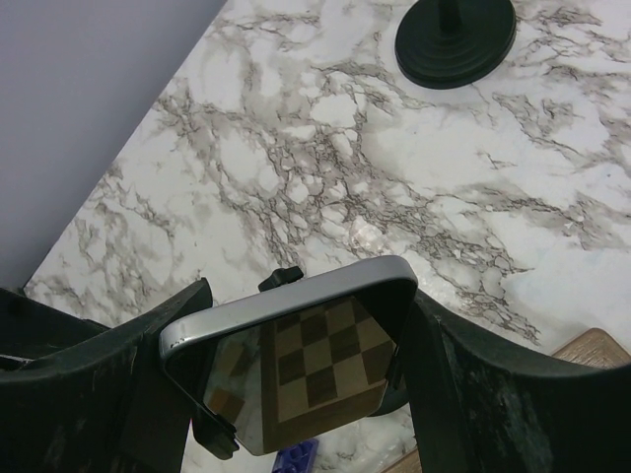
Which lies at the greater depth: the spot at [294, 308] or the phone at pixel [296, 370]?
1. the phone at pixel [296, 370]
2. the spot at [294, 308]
1. the phone at pixel [296, 370]
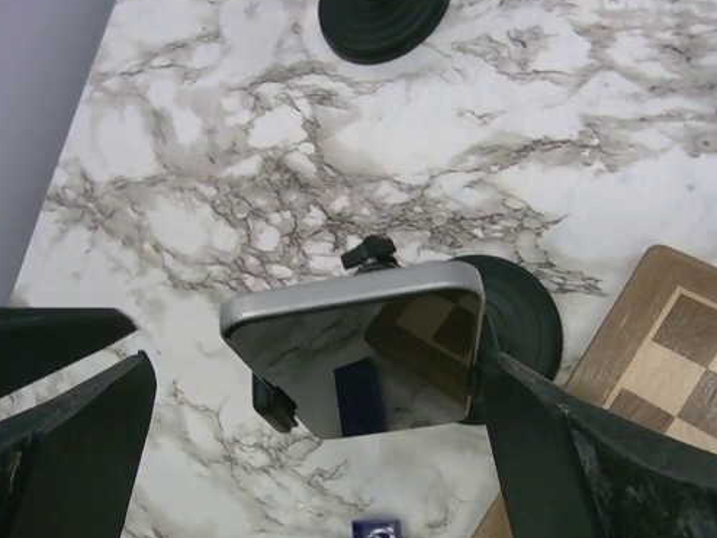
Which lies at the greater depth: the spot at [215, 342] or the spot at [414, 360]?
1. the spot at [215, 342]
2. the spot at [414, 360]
1. the spot at [215, 342]
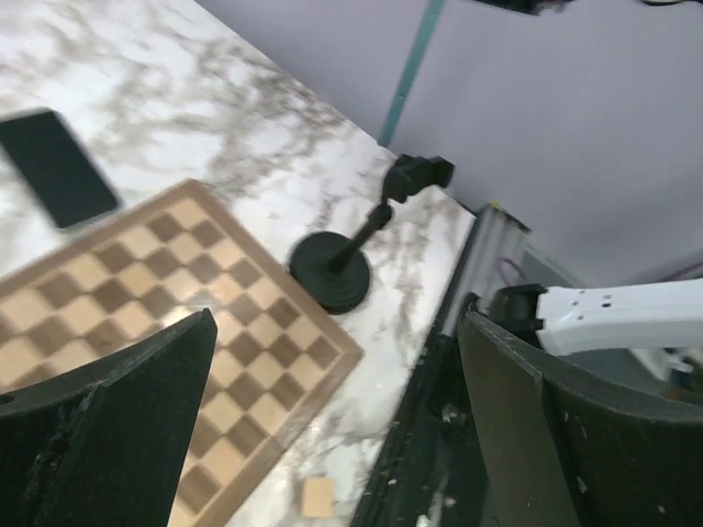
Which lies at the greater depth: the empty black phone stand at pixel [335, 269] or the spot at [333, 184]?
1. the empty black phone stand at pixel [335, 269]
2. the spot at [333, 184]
2. the spot at [333, 184]
